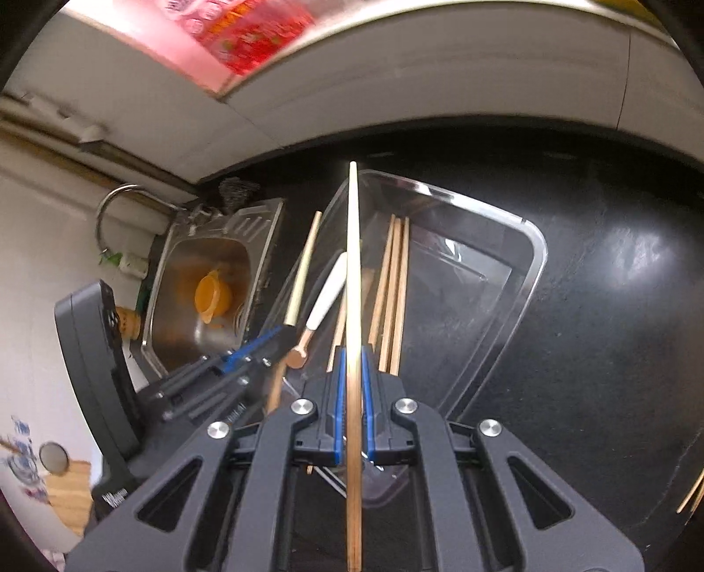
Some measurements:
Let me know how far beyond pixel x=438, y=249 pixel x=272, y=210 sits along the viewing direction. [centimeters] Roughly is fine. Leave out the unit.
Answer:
13
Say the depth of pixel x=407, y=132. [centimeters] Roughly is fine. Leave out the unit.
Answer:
28
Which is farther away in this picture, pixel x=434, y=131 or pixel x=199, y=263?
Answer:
pixel x=199, y=263
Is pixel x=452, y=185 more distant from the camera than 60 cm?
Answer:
no
